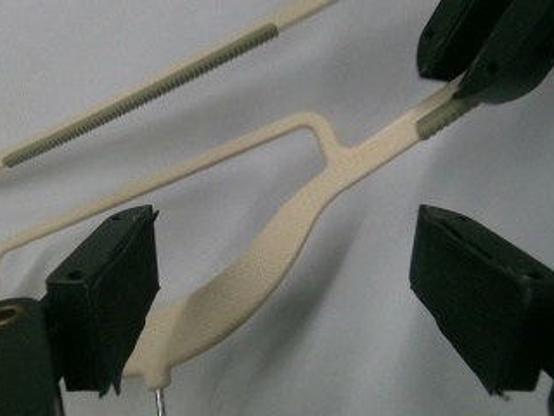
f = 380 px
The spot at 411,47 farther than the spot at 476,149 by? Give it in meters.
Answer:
Approximately 0.030 meters.
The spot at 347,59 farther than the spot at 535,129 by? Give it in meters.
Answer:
Approximately 0.032 meters.
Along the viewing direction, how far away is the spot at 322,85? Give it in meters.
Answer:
Approximately 0.197 meters.
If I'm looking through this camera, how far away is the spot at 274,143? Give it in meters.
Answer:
Approximately 0.186 meters.
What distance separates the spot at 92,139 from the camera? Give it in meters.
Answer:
Approximately 0.202 meters.
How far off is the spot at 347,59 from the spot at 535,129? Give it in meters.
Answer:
Approximately 0.092 meters.
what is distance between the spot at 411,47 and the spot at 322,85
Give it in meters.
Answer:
Approximately 0.050 meters.
